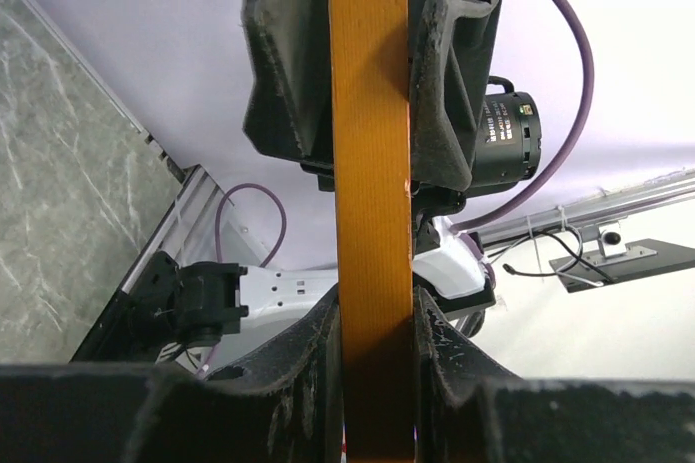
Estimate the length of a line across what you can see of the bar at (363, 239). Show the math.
True size ≈ 1.9 cm
Opposite edges: (337, 241), (409, 238)
Apparent size = √((409 - 337)² + (241 - 238)²) = 72 px
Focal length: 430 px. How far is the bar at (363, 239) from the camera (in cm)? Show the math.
Distance = focal length × true size / apparent size = 430 × 1.9 / 72 = 11.3 cm
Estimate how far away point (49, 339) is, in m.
0.422
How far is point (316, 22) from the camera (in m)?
0.122
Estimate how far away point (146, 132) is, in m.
0.643
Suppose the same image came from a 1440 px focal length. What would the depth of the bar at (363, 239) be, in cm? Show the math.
Distance = focal length × true size / apparent size = 1440 × 1.9 / 72 = 38.0 cm
